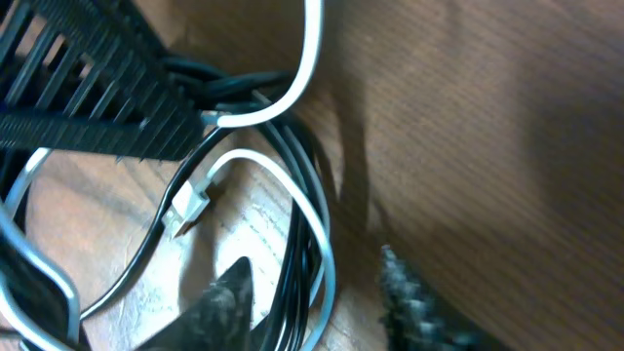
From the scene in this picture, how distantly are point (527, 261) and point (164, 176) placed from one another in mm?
162

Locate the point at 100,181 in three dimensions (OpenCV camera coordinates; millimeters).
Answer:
(-108, 4, 164)

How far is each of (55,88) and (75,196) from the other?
122mm

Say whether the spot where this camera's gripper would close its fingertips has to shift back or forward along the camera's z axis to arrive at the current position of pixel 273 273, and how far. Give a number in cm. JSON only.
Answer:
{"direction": "forward", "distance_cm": 4.3}

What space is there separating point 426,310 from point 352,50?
0.116 meters

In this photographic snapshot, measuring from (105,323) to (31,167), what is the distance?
0.342ft

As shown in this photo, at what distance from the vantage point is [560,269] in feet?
0.378

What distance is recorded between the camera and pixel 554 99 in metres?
0.124

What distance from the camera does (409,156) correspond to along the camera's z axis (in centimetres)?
13.3

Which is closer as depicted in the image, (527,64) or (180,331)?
(180,331)

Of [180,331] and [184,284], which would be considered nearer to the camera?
[180,331]

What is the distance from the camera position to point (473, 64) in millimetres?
133

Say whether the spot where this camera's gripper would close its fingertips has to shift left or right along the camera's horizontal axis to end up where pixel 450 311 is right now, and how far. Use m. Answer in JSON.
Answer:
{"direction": "right", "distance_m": 0.030}

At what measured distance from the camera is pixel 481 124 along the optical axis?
0.129 metres

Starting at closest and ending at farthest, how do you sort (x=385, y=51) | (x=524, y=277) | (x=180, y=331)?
(x=180, y=331) → (x=524, y=277) → (x=385, y=51)

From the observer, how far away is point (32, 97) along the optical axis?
0.069 m

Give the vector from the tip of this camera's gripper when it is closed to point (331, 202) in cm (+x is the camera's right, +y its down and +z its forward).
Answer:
(1.0, -2.3, 4.2)

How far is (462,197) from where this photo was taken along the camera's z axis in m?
0.126

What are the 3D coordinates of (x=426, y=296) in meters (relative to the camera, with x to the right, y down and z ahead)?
(0.027, 0.028, 0.072)

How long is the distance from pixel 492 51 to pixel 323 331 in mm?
137

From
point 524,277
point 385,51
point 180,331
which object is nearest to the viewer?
point 180,331

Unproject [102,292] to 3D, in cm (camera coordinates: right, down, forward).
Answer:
(-10.1, 5.8, 15.4)

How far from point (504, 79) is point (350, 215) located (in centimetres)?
8.5

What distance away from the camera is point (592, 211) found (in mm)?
116

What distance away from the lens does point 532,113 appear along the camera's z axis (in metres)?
0.125

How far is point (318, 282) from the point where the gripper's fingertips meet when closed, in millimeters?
32

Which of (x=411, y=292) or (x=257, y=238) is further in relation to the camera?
(x=257, y=238)
